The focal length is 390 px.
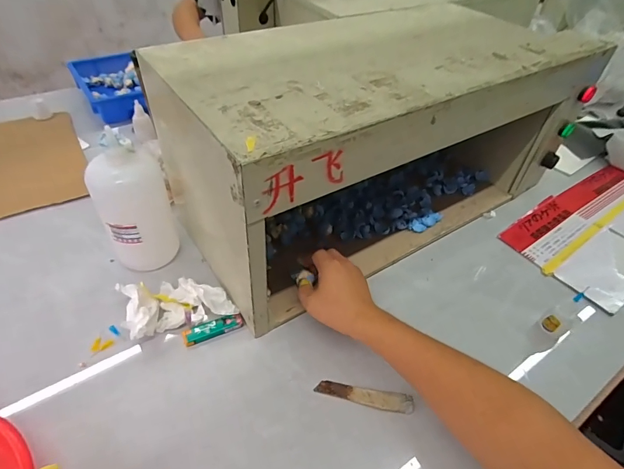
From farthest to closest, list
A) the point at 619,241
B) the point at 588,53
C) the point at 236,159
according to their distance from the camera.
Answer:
the point at 619,241 → the point at 588,53 → the point at 236,159

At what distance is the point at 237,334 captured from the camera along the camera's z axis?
0.526m

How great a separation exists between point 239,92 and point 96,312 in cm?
35.3

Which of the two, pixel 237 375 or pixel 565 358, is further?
pixel 565 358

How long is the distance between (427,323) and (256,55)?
1.466 feet

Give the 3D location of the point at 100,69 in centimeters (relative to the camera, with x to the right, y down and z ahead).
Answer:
(-52.8, -41.1, 98.2)

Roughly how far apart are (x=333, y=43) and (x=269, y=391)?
0.464 metres

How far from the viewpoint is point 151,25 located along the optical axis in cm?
190.3

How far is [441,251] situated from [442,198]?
0.133 meters

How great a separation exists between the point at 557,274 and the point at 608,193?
11.36 inches

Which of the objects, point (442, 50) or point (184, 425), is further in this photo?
point (442, 50)

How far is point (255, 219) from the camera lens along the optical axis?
380 mm

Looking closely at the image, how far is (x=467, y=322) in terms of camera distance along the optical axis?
575 millimetres

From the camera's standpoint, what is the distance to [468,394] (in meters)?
0.384

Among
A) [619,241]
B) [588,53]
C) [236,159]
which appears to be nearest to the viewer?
[236,159]

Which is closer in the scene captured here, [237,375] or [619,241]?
[237,375]

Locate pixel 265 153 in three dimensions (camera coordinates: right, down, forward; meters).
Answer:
(-0.041, -0.072, 0.343)

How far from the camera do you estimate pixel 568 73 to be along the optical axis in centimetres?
57.0

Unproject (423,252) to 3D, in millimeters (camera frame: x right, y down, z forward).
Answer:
(187, 31, 645)

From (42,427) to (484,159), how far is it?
810 mm

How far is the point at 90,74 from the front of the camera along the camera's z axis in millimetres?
969

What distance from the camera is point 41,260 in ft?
1.940

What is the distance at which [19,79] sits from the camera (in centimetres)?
180.0
